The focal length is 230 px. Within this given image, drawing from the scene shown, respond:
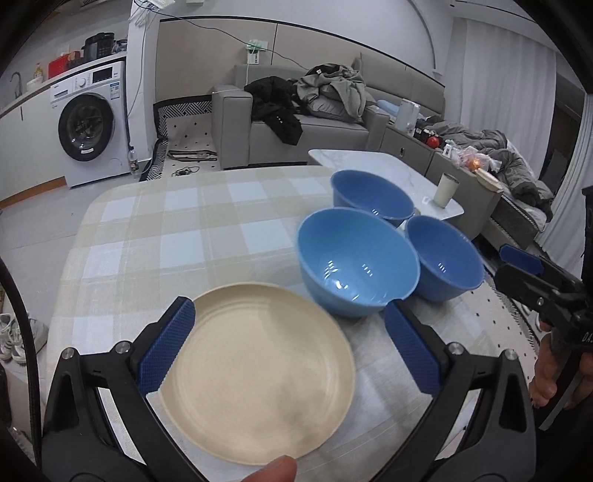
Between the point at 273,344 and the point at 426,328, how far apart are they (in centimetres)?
25.3

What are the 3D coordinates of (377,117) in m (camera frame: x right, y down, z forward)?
(0.977, -1.253, 2.041)

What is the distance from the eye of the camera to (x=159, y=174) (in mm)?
1831

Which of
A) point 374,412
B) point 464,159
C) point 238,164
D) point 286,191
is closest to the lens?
point 374,412

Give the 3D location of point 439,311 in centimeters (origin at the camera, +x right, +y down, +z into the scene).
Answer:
(31.3, 15.1, 36.6)

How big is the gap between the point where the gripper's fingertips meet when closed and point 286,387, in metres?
0.189

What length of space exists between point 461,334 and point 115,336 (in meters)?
0.623

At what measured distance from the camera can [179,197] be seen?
565 millimetres

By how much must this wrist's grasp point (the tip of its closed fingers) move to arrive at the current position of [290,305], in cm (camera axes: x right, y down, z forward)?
(0.8, 6.6, 19.2)

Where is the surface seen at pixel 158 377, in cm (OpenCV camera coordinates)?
(-5.1, 5.8, 6.9)

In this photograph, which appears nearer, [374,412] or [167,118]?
[374,412]

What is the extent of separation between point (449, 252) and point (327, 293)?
0.365m

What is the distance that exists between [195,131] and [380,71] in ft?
8.850

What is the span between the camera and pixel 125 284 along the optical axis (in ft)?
1.101

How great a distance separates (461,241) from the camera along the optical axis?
1.333 ft

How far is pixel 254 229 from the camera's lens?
0.491 m

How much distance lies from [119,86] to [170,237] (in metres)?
1.900

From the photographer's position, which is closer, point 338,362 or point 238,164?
point 338,362

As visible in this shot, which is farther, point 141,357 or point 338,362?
point 338,362

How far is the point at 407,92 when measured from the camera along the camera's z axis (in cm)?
273.7

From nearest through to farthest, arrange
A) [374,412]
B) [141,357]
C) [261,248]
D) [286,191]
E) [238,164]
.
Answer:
1. [141,357]
2. [374,412]
3. [261,248]
4. [286,191]
5. [238,164]

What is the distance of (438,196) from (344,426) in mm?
1130

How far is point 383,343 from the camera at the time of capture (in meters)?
0.297

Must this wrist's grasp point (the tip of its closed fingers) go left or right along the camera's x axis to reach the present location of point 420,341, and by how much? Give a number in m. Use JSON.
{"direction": "right", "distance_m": 0.051}

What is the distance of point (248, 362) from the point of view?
10.22 inches

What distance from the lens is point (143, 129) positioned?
1.642 metres

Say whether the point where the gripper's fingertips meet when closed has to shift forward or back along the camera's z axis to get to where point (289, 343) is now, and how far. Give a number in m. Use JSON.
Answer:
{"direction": "forward", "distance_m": 0.160}
